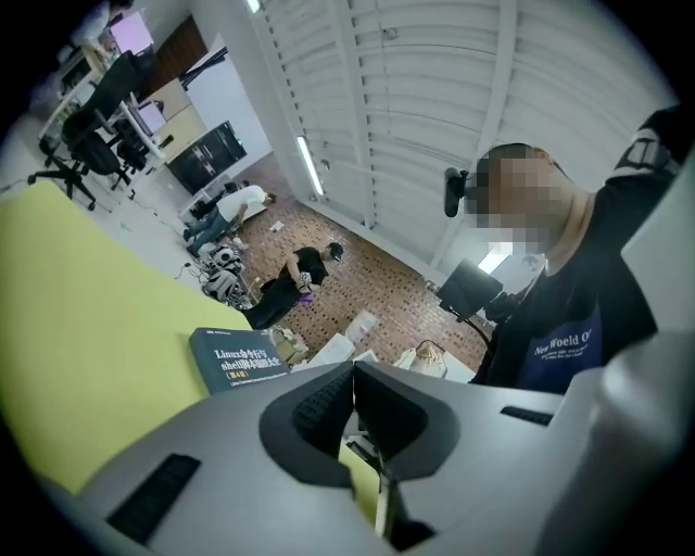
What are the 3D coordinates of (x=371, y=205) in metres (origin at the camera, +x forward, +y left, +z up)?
(2.951, -0.403, 1.404)

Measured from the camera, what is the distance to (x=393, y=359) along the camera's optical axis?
218.7 cm

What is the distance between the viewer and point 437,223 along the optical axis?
2.246 metres

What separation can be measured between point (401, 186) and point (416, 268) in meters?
1.389

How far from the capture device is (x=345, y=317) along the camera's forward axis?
2586 millimetres

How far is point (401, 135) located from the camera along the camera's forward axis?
154.5 centimetres

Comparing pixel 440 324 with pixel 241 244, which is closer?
pixel 440 324

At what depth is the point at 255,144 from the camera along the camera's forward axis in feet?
18.961

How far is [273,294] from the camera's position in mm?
1554

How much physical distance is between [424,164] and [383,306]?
6.854ft

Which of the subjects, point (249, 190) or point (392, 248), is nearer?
point (249, 190)

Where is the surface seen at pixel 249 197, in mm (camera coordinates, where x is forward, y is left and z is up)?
(2116, 1548, 1259)

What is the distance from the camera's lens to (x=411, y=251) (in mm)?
2943

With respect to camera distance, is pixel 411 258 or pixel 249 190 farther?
pixel 411 258

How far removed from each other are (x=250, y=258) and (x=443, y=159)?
4.006 metres

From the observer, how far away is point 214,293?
175.0 centimetres

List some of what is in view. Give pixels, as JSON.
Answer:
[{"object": "book", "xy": [240, 364]}, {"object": "table", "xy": [76, 315]}]

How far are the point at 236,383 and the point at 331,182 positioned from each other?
384.2 cm
